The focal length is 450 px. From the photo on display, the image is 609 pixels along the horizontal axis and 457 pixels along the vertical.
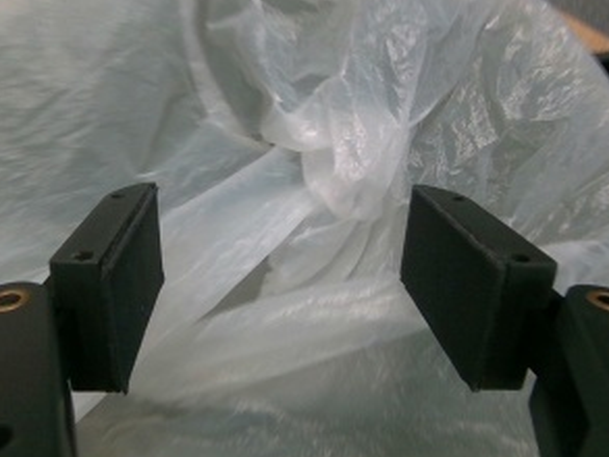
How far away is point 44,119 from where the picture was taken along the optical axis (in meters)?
0.122

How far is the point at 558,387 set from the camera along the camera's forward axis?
0.241 feet

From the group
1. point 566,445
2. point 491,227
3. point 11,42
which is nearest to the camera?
point 566,445

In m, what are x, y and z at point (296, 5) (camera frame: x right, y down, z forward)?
(-0.003, -0.072, 0.146)

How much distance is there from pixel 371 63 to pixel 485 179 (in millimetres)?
47

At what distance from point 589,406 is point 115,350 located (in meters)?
0.070

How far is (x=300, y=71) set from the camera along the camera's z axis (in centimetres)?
14.4

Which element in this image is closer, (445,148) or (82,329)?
(82,329)

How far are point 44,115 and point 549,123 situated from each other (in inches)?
5.63

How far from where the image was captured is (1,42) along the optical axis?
0.114 metres

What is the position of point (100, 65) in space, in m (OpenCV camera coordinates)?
(-0.060, -0.049, 0.128)

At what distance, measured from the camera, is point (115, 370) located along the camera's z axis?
0.248 feet

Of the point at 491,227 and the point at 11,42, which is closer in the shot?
the point at 491,227

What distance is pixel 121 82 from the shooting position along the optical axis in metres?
0.132

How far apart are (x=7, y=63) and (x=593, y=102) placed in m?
0.162

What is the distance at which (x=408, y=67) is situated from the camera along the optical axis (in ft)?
0.436

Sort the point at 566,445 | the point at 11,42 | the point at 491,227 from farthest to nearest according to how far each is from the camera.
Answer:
1. the point at 11,42
2. the point at 491,227
3. the point at 566,445

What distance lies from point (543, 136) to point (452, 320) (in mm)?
71

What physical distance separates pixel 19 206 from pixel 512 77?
0.145 m

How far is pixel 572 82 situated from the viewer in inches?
5.22

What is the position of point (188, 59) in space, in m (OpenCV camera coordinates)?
(-0.039, -0.056, 0.147)

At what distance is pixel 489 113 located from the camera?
0.135 m

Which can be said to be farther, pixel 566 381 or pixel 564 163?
pixel 564 163
